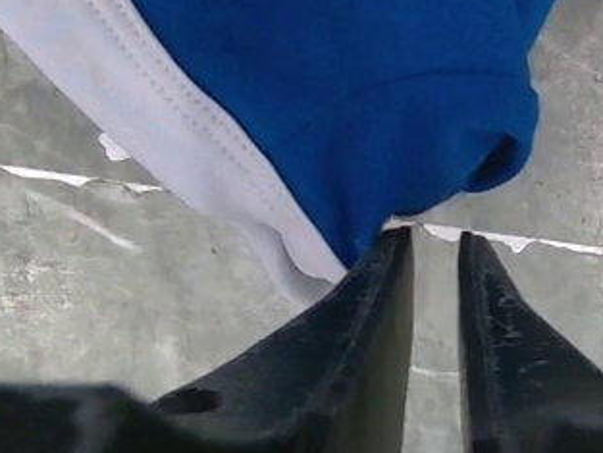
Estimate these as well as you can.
Question: the depth at pixel (147,130)?
[A] 0.166 meters
[B] 0.304 meters
Answer: A

Question: pixel (536,293) vs pixel (120,56), which is further away
[A] pixel (120,56)
[B] pixel (536,293)
Answer: B

Question: Given 0.3 meters, is pixel (399,128) nearer the camera than that?
[A] Yes
[B] No
Answer: A

Question: What is the distance between the camera and pixel (266,326)?
[A] 0.188 meters
[B] 0.302 meters
Answer: A

Question: Is pixel (205,116) less than 0.4 meters out from the lens?
[A] No
[B] Yes
Answer: B

